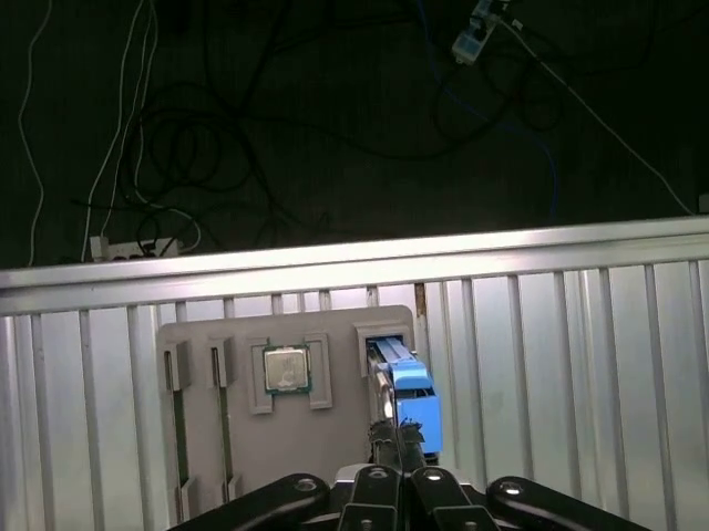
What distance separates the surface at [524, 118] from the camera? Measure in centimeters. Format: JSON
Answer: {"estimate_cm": 121.0}
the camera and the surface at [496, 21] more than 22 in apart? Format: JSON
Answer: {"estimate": true}
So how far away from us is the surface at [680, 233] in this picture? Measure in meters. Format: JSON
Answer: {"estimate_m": 0.372}
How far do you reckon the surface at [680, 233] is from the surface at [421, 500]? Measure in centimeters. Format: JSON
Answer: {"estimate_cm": 38.7}
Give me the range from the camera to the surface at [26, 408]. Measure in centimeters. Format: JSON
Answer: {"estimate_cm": 35.4}
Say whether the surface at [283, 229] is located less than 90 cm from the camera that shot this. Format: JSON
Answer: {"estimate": false}
